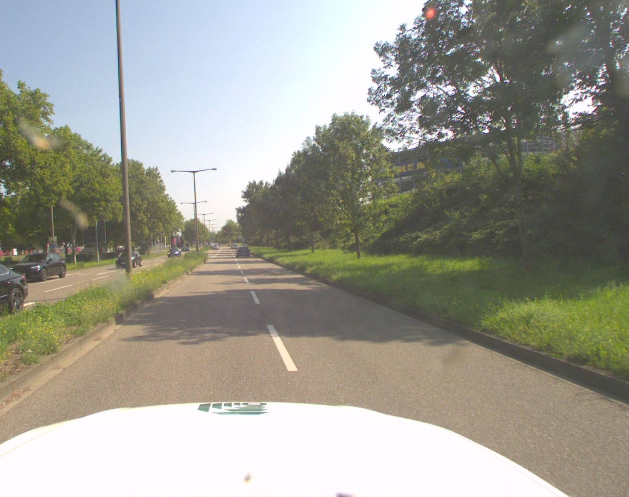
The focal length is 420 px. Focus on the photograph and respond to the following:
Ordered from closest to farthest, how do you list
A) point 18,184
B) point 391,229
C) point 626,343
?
point 626,343
point 18,184
point 391,229

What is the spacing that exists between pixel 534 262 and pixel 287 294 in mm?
8121

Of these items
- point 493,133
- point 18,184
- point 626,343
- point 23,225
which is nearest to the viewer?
point 626,343

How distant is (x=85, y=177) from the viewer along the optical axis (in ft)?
113

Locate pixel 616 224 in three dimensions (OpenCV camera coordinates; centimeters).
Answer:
(896, -75, 1525)

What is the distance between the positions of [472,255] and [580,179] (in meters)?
4.85

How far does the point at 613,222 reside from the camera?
14865 millimetres

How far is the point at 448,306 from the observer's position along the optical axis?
28.3 feet

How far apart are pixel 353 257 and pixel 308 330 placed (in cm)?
2257

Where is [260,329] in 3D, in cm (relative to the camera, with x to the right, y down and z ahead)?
(-101, 142, 748)

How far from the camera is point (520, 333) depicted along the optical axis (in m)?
6.51

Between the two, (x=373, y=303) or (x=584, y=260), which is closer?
(x=373, y=303)

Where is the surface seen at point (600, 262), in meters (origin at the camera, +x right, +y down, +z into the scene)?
(7.57, 0.36, 13.55)

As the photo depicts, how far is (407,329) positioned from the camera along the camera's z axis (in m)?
7.79

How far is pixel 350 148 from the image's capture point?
2416cm

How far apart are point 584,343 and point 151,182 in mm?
62478

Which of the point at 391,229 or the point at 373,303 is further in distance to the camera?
the point at 391,229

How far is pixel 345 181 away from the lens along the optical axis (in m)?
26.4

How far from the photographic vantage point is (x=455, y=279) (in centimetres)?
1396

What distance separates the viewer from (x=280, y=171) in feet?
133

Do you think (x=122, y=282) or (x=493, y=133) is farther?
(x=122, y=282)

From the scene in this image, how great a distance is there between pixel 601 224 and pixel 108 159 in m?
37.5

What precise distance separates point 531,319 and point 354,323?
2.83 metres
